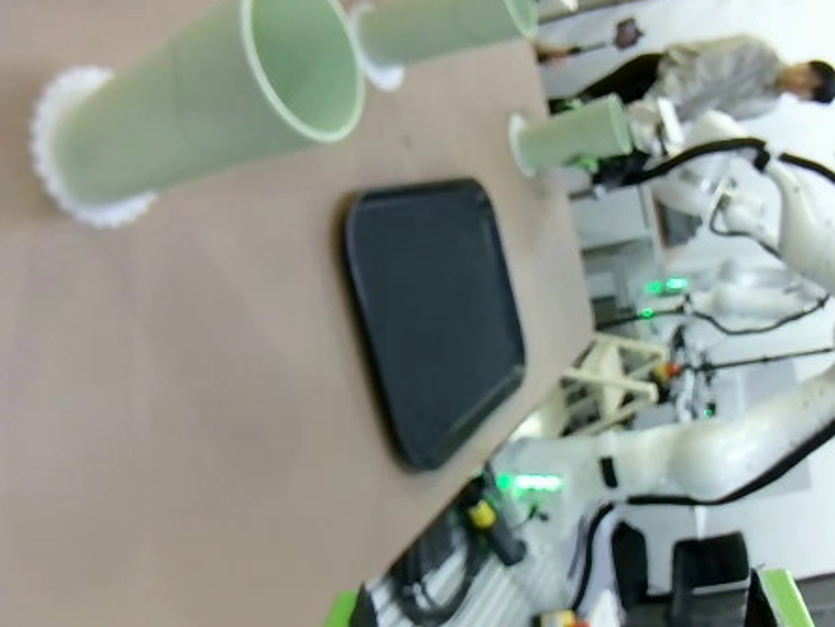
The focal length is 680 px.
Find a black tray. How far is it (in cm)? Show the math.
Pixel: (435, 315)
Edge pixels: (406, 185), (465, 442)
Apparent span = √((465 - 406)² + (442 - 185)²) = 264 px
True span ≈ 27.4 cm
Depth = focal length × true span / apparent span = 680 × 27.4 / 264 = 70.6 cm
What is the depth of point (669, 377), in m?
2.783
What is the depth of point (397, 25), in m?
0.579
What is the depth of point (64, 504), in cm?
29.2
